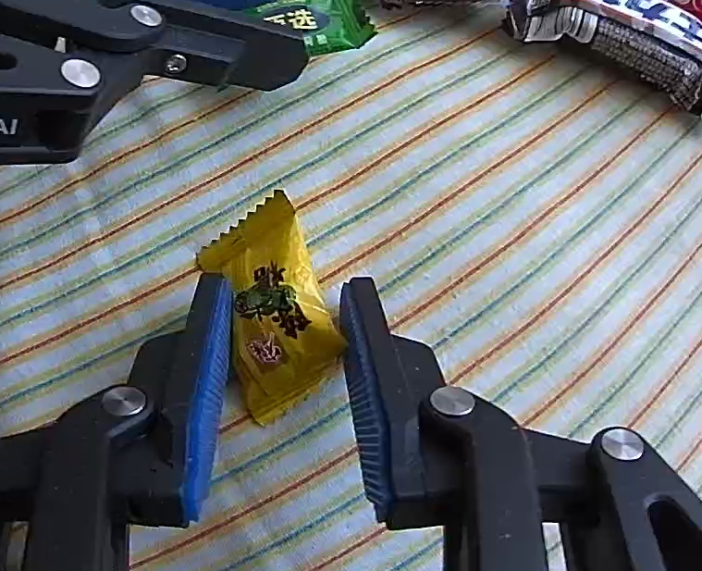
Operator: depth of point (601, 254) relative to point (539, 569), how much more
Robot: 88 mm
Operator: What's the depth of the yellow candy at (276, 315) in this frame?
Robot: 116 mm
Operator: What's the range from the camera to point (230, 293)?
Robot: 115 mm
Operator: Give me the depth of point (368, 425).
Robot: 87 mm
